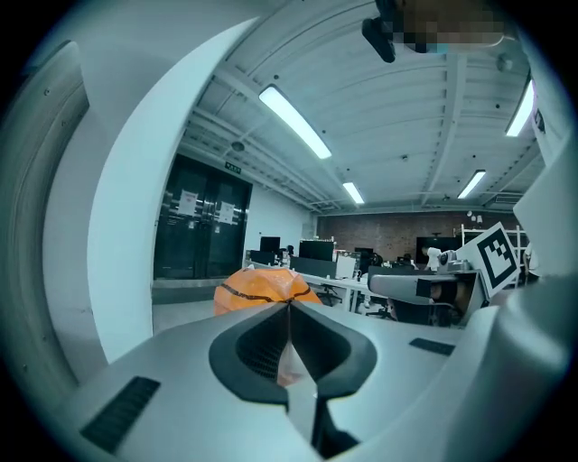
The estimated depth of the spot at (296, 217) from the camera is 16 ft.
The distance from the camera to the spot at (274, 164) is 9 ft.
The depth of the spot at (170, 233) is 7 ft.
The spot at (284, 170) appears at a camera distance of 9 ft.
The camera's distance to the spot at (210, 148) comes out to 8 ft.
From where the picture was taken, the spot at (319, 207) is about 17 ft away.
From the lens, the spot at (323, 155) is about 6 ft away.
